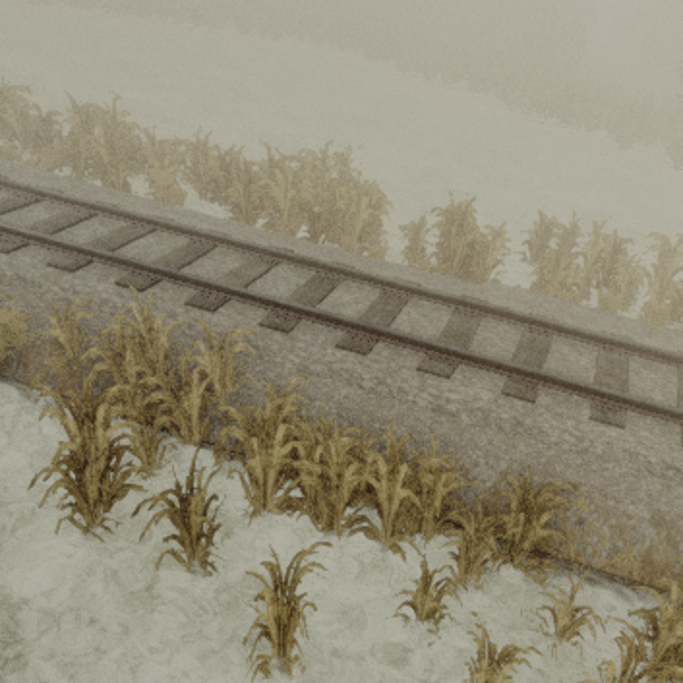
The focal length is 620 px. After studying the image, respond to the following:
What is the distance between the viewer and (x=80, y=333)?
9.01 metres

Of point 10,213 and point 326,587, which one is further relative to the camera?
point 10,213

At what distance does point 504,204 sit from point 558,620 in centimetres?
1437

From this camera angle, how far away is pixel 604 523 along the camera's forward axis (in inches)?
263

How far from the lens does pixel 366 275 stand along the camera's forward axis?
10.5 metres

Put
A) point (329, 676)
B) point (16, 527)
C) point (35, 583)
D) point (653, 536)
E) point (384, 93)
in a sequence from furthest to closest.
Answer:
point (384, 93) → point (16, 527) → point (35, 583) → point (653, 536) → point (329, 676)

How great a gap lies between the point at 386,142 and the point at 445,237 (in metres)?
12.0

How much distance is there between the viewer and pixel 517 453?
7425 mm

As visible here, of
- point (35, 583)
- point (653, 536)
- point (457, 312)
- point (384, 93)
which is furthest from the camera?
point (384, 93)

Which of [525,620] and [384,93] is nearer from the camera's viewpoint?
[525,620]

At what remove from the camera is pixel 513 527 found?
20.9 ft

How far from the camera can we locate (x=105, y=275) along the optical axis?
411 inches

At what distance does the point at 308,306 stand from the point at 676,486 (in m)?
5.67

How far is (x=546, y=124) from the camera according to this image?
27.1m

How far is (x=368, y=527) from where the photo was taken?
6842mm

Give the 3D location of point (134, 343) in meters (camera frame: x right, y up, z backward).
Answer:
(-2.44, -0.04, -8.08)

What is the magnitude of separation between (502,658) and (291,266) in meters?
7.68

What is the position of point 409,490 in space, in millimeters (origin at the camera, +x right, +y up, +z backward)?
(708, -1491, -6091)

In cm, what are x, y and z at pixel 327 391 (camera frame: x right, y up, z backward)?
(-12, -68, -836)

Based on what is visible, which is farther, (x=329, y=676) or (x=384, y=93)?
(x=384, y=93)
